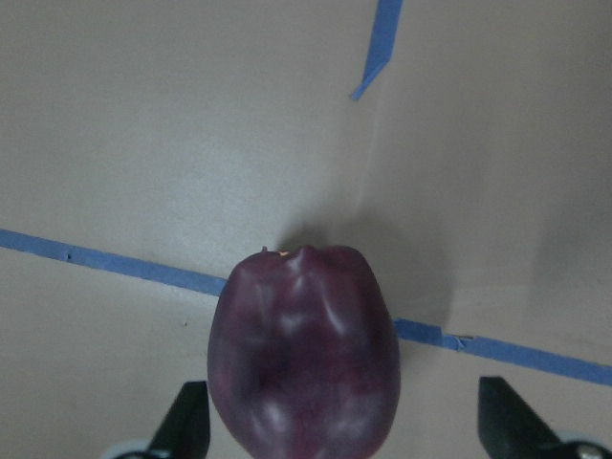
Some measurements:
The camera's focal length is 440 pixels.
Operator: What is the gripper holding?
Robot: The gripper doesn't appear to be holding anything.
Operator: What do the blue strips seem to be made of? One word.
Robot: Tape
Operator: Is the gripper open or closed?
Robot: The gripper is open.
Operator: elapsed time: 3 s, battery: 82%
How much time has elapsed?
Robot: The elapsed time is 3 seconds.
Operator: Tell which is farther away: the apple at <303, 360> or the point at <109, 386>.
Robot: the point at <109, 386>
